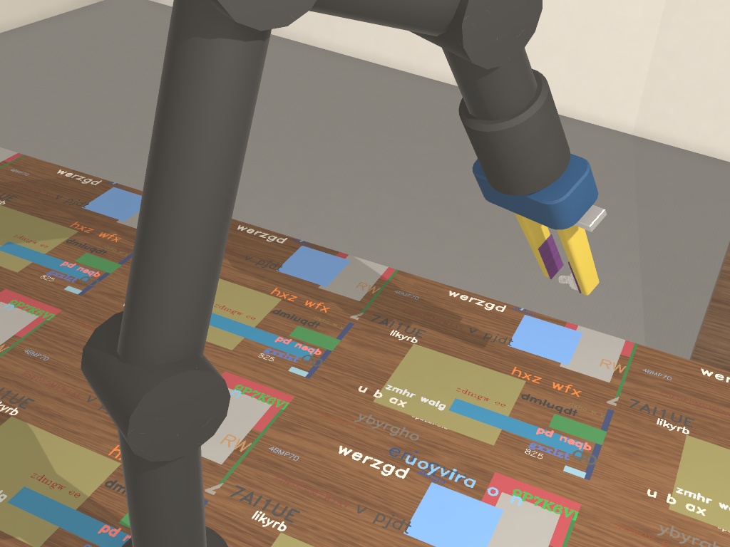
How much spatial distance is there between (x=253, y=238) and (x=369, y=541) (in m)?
0.41

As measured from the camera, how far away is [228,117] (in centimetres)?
39.3

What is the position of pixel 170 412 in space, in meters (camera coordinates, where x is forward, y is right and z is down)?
(0.449, -0.097, 0.070)

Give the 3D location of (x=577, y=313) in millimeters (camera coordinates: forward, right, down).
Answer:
(2373, 562, 105)

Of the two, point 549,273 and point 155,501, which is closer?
point 155,501

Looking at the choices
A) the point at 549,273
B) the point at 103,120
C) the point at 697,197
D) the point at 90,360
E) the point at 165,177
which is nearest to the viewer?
the point at 165,177

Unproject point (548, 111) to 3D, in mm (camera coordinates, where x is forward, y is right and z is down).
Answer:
(531, 109, -96)

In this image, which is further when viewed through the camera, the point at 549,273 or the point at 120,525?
the point at 549,273

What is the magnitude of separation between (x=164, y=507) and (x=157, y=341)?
114 mm

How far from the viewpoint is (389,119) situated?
130.96 inches

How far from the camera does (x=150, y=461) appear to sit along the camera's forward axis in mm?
477

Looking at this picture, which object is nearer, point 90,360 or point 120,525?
point 90,360

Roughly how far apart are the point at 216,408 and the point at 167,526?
9.0 cm

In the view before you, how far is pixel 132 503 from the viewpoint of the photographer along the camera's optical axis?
0.51 meters

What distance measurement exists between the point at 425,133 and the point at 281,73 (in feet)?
2.44

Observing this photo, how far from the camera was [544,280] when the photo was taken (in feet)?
8.18

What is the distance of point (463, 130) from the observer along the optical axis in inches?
129.22

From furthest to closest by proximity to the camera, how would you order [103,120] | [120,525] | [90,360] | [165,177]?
[103,120]
[120,525]
[90,360]
[165,177]

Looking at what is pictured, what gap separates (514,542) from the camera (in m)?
0.63

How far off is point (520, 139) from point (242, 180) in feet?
7.86

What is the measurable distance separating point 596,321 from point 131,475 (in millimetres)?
1997

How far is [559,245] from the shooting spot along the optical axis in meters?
2.65

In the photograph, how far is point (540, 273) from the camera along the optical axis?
2523mm
